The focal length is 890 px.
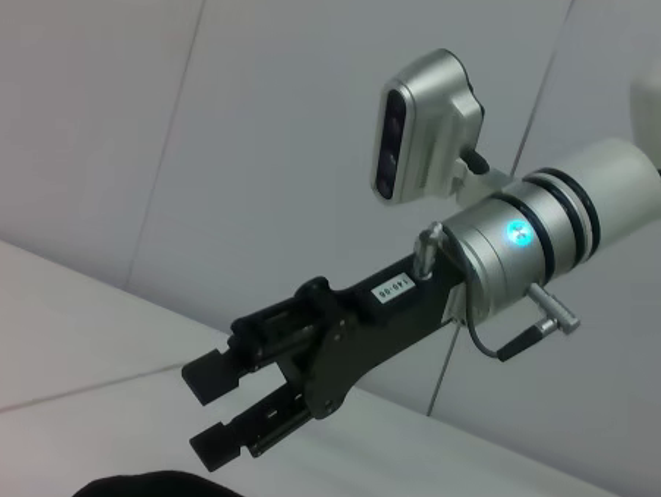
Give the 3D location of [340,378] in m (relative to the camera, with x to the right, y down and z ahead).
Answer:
(0.006, 0.072, 0.487)

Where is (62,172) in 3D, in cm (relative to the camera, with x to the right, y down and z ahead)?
(-30.3, -8.6, 102.4)

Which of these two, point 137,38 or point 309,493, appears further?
point 137,38

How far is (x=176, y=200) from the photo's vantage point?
38.95 inches

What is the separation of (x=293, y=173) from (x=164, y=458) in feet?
1.395

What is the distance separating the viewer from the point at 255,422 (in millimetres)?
500

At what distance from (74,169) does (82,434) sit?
0.496 m

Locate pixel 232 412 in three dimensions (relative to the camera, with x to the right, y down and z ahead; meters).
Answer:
(-0.080, 0.134, 0.723)

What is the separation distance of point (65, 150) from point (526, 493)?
0.625m

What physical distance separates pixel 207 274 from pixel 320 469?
37.4cm

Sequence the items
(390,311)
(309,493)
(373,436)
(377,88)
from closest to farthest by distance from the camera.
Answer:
(390,311)
(309,493)
(373,436)
(377,88)

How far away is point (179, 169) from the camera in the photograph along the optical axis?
98.6 centimetres

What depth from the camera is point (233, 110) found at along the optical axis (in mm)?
966

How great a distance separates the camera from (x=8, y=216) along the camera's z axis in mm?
1045

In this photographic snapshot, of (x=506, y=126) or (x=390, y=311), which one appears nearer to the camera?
(x=390, y=311)

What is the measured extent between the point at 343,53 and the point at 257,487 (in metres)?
0.498

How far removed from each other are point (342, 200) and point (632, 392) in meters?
0.346

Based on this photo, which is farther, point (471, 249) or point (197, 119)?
point (197, 119)

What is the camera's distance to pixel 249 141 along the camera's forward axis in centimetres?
96.3

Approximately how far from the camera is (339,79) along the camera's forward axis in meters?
0.932

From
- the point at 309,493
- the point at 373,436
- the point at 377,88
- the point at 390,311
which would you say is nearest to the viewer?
the point at 390,311

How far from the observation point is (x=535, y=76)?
2.867ft

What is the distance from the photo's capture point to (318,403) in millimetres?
492
